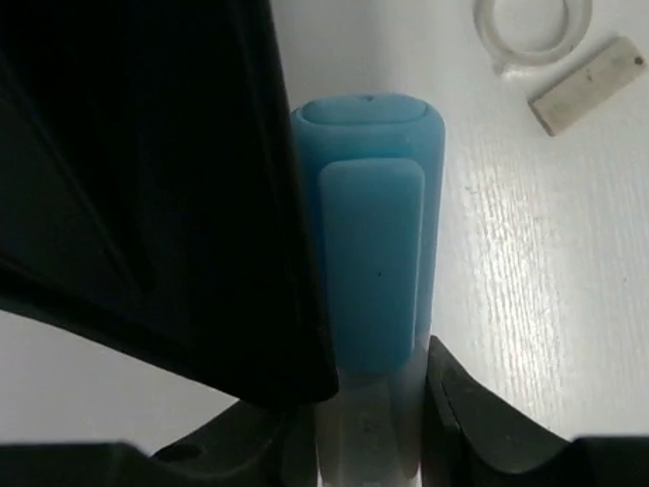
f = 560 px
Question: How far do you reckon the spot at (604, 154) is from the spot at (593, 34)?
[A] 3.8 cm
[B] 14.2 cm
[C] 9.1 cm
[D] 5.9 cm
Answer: D

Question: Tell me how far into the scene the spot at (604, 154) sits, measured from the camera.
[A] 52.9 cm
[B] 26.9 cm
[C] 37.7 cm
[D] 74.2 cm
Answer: B

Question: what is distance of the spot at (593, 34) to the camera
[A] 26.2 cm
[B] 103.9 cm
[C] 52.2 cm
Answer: A

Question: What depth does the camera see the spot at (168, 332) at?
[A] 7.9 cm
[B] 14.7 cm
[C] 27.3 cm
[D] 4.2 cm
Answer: A

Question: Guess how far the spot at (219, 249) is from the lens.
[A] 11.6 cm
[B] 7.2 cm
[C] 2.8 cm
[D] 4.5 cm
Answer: B

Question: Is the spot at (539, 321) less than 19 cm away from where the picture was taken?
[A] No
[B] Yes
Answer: A

